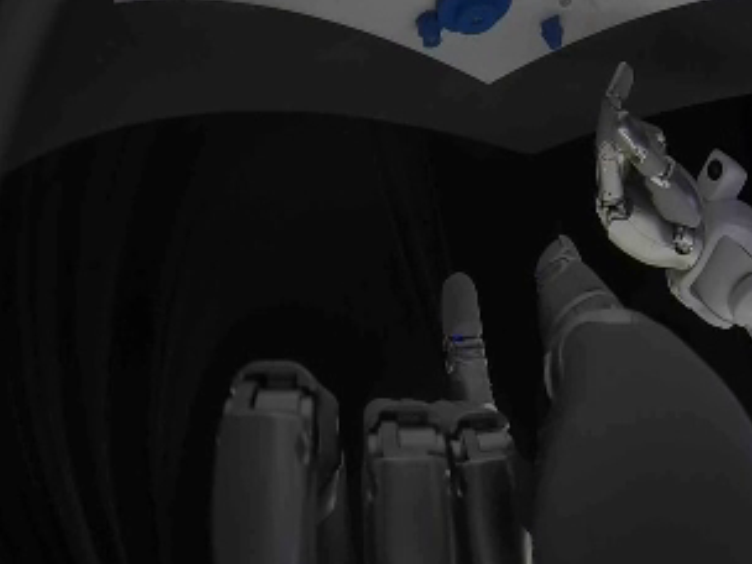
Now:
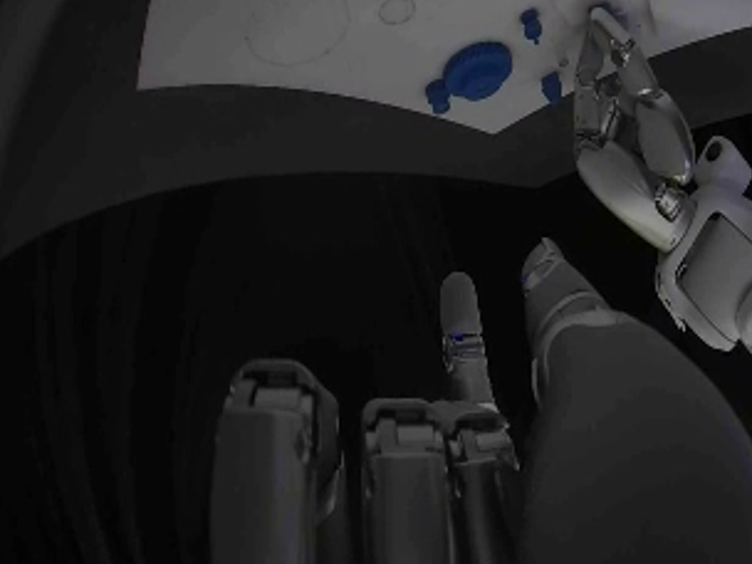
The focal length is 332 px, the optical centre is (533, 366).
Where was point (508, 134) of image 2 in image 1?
[504, 85]
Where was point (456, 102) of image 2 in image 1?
[448, 37]
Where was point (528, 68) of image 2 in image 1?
[527, 6]
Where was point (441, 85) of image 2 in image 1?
[433, 16]
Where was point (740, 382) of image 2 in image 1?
[737, 373]
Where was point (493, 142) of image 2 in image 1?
[488, 92]
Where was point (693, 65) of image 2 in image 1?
[701, 27]
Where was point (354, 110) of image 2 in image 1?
[340, 39]
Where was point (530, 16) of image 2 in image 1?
out of view
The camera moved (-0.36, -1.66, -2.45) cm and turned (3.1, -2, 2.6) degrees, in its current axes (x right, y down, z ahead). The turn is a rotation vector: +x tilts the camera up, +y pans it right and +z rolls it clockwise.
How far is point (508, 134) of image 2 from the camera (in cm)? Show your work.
Match in image 1: (504, 85)
Lens distortion: too large to triangulate
Estimated depth ≈ 44.3 cm
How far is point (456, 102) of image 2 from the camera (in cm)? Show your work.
Match in image 1: (448, 37)
Lens distortion: too large to triangulate
Estimated depth ≈ 30.1 cm
